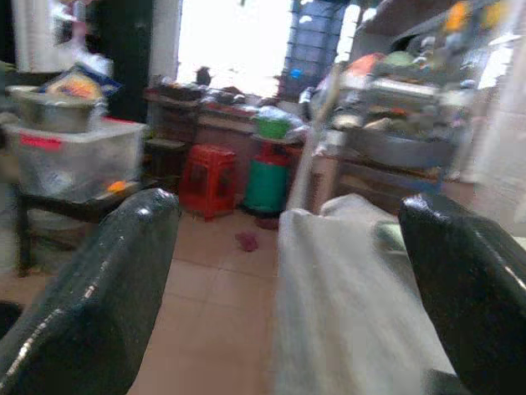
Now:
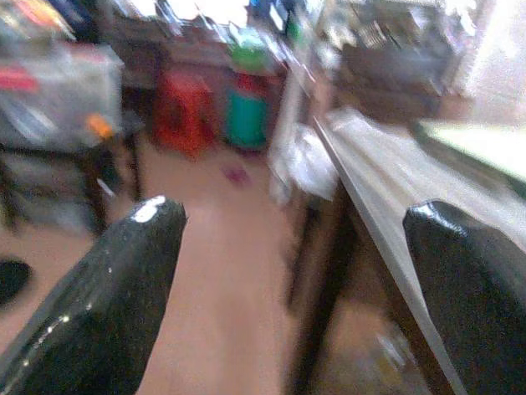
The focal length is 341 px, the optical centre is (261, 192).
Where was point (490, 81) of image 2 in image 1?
[499, 169]
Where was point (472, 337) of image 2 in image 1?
on the gripper
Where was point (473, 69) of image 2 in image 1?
[482, 157]
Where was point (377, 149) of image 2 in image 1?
[327, 234]
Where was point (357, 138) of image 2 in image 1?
[314, 221]
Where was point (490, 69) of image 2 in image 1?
[498, 157]
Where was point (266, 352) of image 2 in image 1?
out of view
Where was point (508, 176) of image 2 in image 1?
hidden
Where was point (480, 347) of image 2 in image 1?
on the gripper
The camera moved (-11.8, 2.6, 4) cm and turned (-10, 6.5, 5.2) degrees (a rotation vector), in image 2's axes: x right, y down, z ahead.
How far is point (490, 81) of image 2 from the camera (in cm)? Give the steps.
Same point in image 1: (499, 169)
Lens distortion: small
With the camera's turn undone = (499, 169) rotated by (10, -6.5, -5.2) degrees = (446, 92)
Disparity in x = 446 - 490 = -44 px
Pixels from centre = 446 - 261 = 185 px
Depth = (focal length * move right - pixels from centre * move ahead) / disparity = (341 * (-11.8) - 185 * 4) / (-44) = (-4023.8 - 740) / (-44) = -4763.8 / (-44) = 108.3 cm
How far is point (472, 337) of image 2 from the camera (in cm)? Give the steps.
Same point in image 1: it moves with the camera, so can't triangulate
Depth by eye: about 7.0 cm
